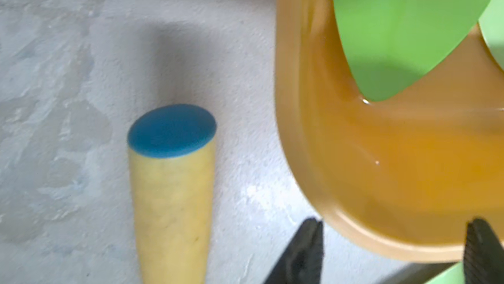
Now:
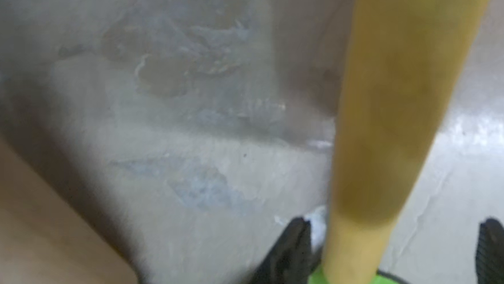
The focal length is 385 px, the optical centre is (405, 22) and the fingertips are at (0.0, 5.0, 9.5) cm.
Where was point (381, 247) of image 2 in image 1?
out of view
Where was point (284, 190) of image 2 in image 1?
out of view
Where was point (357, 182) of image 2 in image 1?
out of view
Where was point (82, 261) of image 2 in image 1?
out of view
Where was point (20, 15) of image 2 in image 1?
out of view
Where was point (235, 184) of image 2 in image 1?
out of view
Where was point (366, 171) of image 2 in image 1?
[154, 276]
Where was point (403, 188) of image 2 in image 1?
[188, 280]
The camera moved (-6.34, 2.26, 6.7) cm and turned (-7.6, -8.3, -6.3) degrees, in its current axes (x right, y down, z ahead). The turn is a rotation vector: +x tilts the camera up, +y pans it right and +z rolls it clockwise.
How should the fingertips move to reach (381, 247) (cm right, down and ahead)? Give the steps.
Same point in image 1: out of view, so can't triangulate
Depth by eye ≈ 10.5 cm
Right of the camera ≈ -0.7 cm
Down from the camera ≈ 5.8 cm
From the fingertips = (right, down, depth) − fingertips = (-0.7, 5.8, 10.5) − (0.0, 5.0, 9.5) = (-0.7, 0.8, 1.0) cm
Between the fingers? maybe
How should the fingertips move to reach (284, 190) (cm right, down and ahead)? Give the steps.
Same point in image 1: out of view, so can't triangulate
Depth by eye ≈ 11.7 cm
Right of the camera ≈ -3.7 cm
Down from the camera ≈ 4.8 cm
From the fingertips = (right, down, depth) − fingertips = (-3.7, 4.8, 11.7) − (0.0, 5.0, 9.5) = (-3.7, -0.2, 2.2) cm
Between the fingers? no
